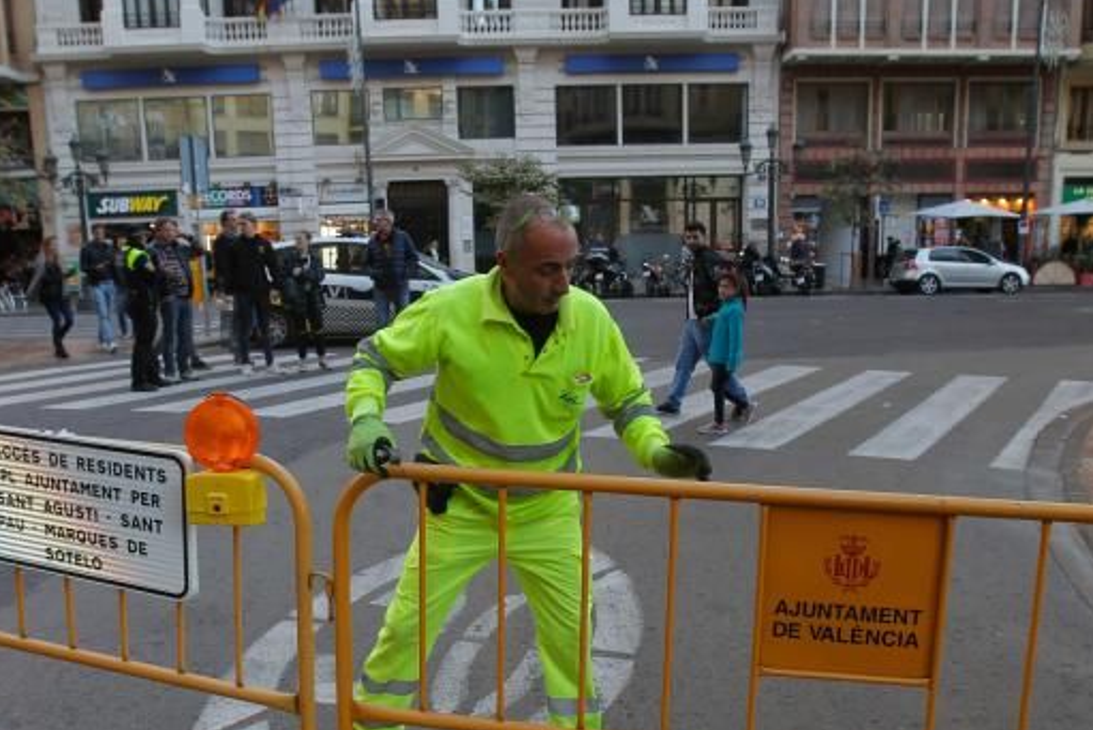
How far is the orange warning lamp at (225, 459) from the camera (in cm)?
299.6
